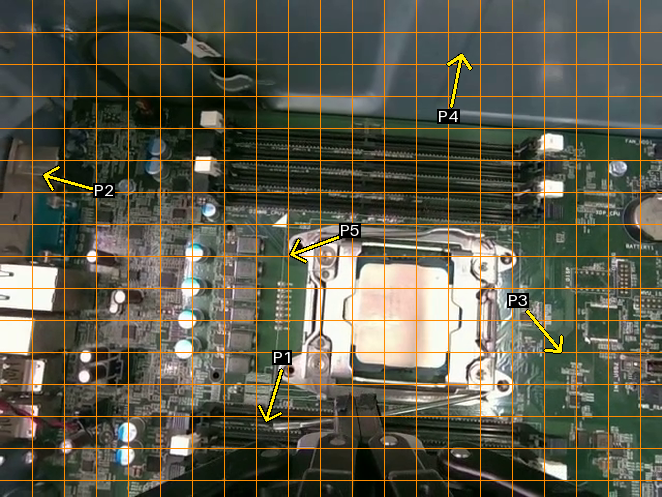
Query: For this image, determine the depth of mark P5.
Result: 19 cm.
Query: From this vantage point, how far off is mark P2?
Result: 16 cm.
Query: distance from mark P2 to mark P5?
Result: 11 cm.
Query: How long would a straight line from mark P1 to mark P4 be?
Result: 16 cm.
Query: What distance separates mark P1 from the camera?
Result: 17 cm.
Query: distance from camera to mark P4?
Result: 14 cm.
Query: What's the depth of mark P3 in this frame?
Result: 18 cm.
